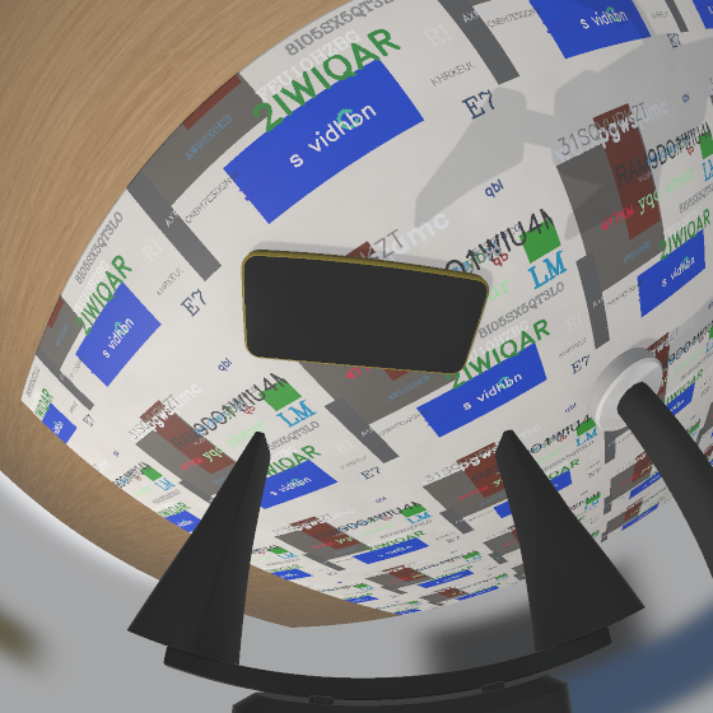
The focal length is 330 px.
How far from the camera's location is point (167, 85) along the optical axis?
63.2 centimetres

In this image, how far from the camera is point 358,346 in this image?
0.683ft

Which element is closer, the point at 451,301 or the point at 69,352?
the point at 451,301

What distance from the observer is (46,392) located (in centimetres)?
24.0

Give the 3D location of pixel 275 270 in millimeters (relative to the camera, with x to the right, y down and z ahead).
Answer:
(-46, -49, 179)

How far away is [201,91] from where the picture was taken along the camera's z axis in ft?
2.172

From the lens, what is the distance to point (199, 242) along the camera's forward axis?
0.572 feet

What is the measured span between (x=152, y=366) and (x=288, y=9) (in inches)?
40.95

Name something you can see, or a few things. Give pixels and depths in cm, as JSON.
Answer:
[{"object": "phone", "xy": [359, 311], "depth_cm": 19.4}]

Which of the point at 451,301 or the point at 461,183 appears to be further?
the point at 451,301

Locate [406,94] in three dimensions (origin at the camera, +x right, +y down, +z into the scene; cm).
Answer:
(2.6, -13.8, 13.2)

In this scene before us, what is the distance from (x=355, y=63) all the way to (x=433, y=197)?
0.088 meters

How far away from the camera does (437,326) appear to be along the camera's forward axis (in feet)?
0.659

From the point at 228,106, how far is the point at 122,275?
132mm

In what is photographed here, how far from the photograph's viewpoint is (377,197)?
165 mm

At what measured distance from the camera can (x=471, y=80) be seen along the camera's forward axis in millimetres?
125

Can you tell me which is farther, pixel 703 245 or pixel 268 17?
pixel 268 17

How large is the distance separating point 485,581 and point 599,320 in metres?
0.609
